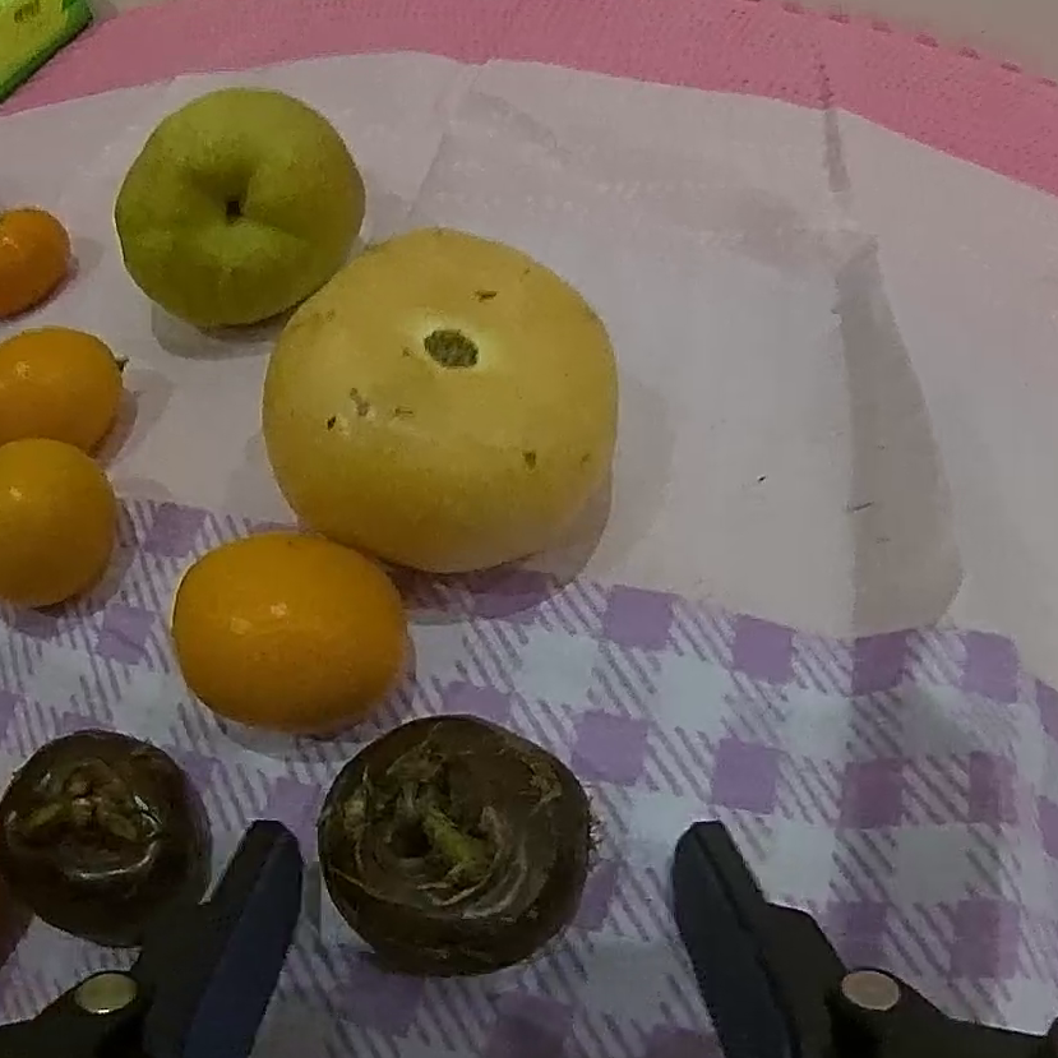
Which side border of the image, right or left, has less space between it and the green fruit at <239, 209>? left
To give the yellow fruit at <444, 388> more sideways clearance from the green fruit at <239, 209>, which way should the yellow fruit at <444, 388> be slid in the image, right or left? right
